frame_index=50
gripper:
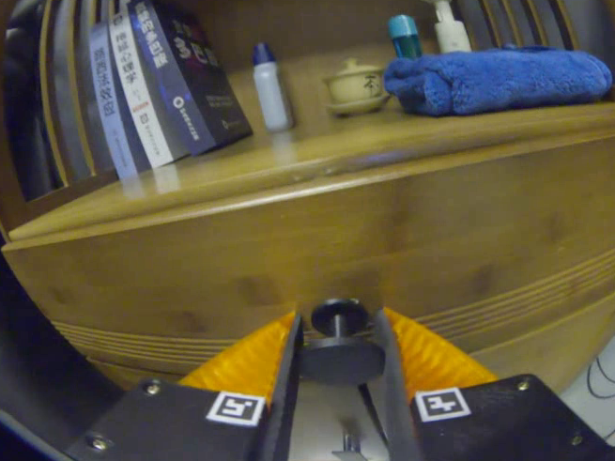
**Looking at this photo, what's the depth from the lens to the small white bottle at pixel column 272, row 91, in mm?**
350 millimeters

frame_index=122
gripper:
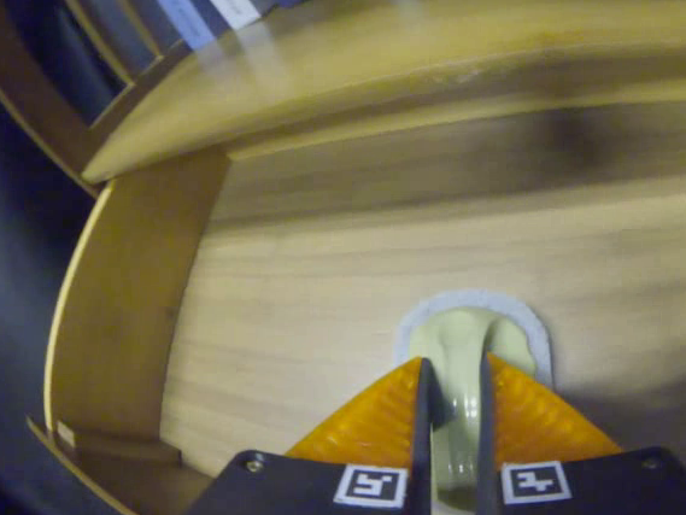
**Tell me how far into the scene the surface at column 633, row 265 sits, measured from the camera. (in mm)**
168 millimeters

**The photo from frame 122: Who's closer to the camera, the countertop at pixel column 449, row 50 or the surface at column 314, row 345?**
the countertop at pixel column 449, row 50

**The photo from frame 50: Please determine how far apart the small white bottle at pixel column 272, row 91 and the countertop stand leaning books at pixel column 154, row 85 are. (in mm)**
152 millimeters

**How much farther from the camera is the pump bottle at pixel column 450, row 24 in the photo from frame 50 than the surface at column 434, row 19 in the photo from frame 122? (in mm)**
126 millimeters

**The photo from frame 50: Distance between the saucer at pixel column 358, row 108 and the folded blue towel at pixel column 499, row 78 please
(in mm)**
208 millimeters

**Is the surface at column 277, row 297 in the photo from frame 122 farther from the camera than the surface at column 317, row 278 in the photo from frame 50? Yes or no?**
yes

